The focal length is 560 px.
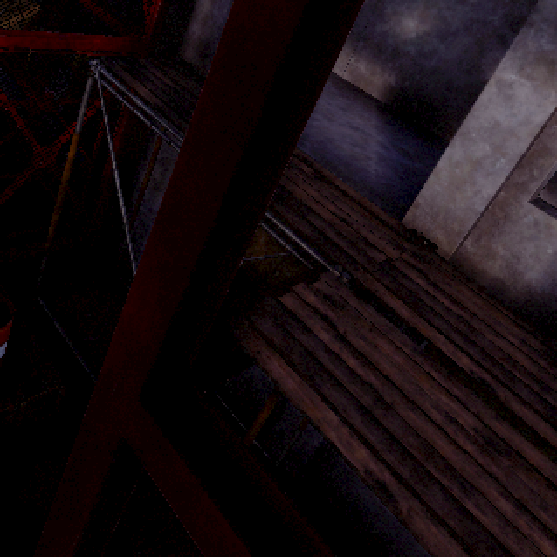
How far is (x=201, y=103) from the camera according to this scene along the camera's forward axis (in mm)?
2319

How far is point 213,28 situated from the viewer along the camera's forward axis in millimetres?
7054

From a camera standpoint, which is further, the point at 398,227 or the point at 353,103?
the point at 353,103

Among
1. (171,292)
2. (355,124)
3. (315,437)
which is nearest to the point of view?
(171,292)

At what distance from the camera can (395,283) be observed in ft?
16.5

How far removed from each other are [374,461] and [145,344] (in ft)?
4.77

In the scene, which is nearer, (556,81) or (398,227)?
(556,81)

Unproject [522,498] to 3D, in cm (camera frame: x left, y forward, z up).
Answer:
(-137, 376, -120)

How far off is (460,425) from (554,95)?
298 cm

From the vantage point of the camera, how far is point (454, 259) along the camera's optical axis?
616cm

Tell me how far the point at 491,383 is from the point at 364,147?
4.42 meters

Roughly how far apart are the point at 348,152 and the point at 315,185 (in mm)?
2061

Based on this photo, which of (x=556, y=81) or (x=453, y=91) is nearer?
(x=556, y=81)

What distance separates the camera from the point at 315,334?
4.07 m

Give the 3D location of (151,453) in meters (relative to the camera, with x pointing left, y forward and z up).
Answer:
(0.71, 3.20, -0.91)

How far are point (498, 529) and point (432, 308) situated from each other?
6.03 feet

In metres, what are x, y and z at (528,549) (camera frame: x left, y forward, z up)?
(-1.27, 3.49, -1.36)

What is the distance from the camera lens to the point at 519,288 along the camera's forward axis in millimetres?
5859

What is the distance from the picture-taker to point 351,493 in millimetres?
7897

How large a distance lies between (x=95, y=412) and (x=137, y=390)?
53 centimetres

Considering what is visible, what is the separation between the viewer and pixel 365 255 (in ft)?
16.8

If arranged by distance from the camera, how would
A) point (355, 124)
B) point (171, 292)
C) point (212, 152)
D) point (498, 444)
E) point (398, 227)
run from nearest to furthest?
point (212, 152)
point (171, 292)
point (498, 444)
point (398, 227)
point (355, 124)

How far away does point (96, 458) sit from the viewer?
3608mm
